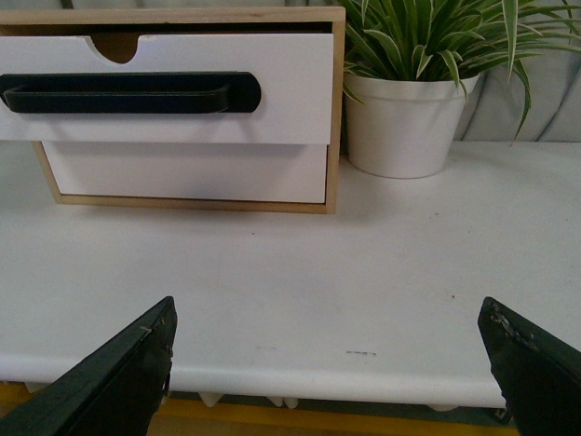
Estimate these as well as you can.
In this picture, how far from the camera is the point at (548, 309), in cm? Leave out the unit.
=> 30.0
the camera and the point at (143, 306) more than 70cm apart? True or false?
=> false
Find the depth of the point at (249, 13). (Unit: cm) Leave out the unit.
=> 33.3
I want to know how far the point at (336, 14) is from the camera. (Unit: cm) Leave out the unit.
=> 32.6
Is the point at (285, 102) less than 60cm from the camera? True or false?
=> true
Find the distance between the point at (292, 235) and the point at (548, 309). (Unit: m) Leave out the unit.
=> 0.240
